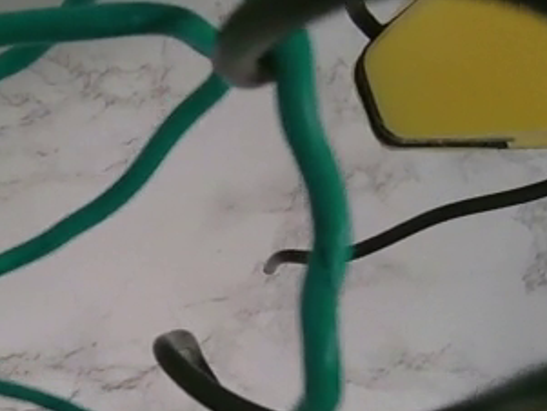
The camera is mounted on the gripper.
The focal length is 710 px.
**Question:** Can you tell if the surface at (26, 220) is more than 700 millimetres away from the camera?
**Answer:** No

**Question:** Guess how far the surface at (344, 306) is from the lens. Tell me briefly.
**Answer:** Approximately 389 millimetres.

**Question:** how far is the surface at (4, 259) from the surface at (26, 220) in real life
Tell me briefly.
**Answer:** Somewhere around 23 millimetres.

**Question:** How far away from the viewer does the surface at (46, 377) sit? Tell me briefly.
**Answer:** Looks like 275 millimetres.

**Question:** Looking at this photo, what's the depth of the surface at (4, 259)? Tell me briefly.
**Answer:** About 286 millimetres.

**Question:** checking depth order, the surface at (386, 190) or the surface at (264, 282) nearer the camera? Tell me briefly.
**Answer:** Closer: the surface at (264, 282)

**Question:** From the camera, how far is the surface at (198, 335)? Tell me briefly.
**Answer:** Its depth is about 327 millimetres.

